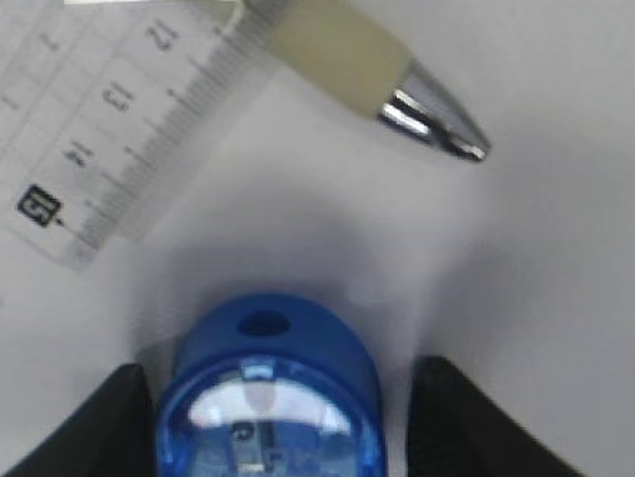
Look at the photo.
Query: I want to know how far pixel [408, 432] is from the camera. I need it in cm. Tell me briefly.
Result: 12.1 centimetres, roughly.
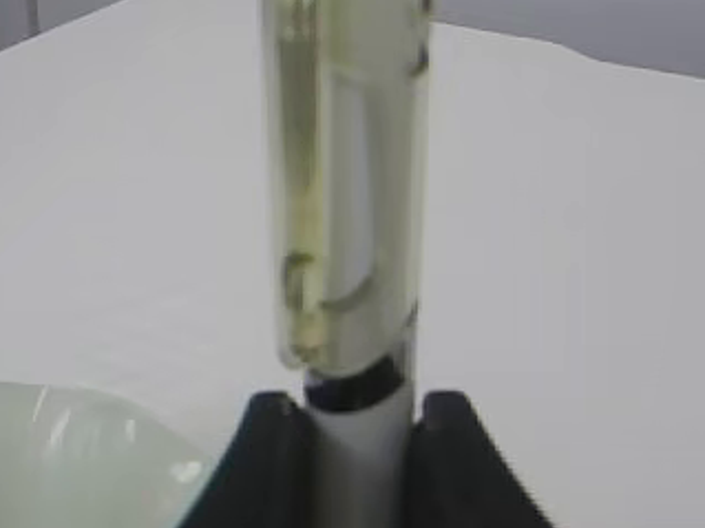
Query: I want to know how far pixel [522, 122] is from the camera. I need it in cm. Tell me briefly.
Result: 77.4 centimetres, roughly.
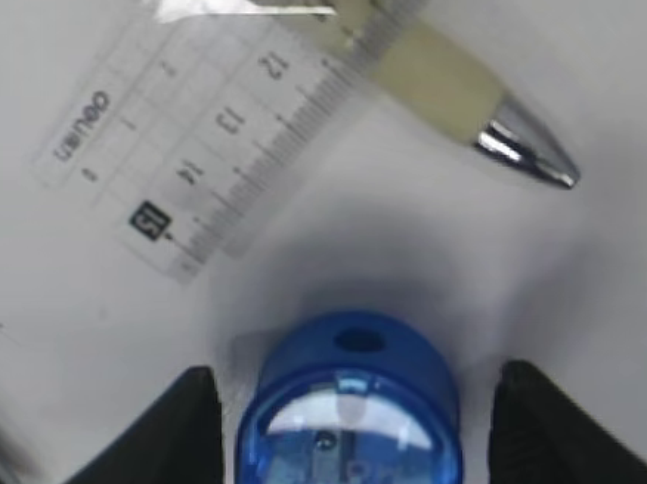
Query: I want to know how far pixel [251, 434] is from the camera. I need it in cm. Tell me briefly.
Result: 11.4 centimetres, roughly.
